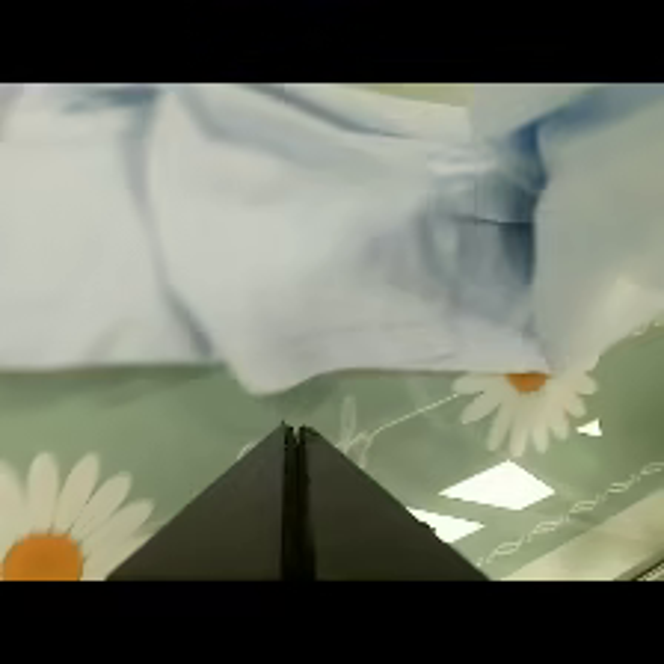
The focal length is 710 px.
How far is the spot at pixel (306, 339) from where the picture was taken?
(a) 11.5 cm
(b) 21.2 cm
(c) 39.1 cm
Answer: (c)
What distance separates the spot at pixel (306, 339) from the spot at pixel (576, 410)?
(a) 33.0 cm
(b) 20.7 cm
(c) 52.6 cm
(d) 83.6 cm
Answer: (b)
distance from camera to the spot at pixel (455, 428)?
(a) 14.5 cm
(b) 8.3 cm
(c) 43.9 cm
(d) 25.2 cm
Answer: (c)
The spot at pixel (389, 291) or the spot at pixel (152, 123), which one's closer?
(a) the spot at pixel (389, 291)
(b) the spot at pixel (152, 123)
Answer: (b)
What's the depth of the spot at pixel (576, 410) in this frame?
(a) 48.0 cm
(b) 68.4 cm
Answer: (a)
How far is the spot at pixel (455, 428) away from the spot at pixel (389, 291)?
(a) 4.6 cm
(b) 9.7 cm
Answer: (b)
